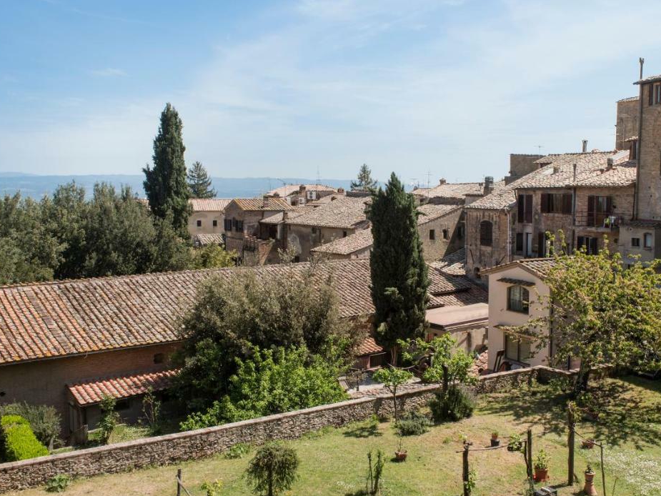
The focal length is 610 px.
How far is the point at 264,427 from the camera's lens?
1888 cm

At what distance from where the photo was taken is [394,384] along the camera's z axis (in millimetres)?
20119

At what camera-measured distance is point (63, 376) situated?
23401mm

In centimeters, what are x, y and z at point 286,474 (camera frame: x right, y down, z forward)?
(-99, 522, 1441)

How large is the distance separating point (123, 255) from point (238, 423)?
29.5m

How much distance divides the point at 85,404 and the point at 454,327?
642 inches

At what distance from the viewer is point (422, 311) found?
2933 centimetres

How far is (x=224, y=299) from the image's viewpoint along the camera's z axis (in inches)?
907

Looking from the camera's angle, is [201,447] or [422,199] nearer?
[201,447]

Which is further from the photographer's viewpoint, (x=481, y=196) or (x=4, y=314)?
(x=481, y=196)

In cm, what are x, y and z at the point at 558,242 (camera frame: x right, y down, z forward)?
(1322, -30, 3466)

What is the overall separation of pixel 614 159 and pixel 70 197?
1666 inches

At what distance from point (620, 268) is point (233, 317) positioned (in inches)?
552

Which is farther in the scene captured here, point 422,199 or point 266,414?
point 422,199

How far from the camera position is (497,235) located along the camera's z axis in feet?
130

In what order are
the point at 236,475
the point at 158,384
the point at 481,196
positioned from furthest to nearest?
the point at 481,196 > the point at 158,384 > the point at 236,475

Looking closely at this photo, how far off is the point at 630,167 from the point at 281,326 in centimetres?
2338

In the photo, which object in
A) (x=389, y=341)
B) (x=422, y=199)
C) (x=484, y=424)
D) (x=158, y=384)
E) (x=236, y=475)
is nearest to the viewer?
(x=236, y=475)

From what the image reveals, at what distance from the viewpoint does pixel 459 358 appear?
2044cm

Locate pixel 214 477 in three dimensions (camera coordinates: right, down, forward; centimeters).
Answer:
(-301, 597, 1642)

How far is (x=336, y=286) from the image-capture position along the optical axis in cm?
3085

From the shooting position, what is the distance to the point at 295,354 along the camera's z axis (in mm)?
22126

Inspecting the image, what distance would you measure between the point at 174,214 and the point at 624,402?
44.5 m
